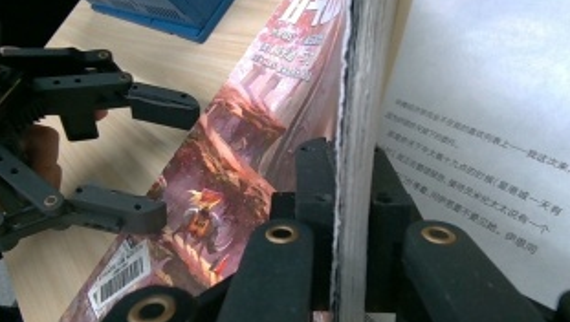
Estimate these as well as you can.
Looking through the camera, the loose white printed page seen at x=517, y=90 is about 5.6 inches away.
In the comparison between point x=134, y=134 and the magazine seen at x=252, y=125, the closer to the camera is the magazine seen at x=252, y=125.
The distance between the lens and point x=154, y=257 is 8.0 inches.
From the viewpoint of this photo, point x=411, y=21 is 7.3 inches away.
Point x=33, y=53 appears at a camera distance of 8.9 inches.
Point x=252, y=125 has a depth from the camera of 8.1 inches.
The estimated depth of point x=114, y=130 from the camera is 11.6 inches.
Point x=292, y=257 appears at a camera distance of 2.6 inches.
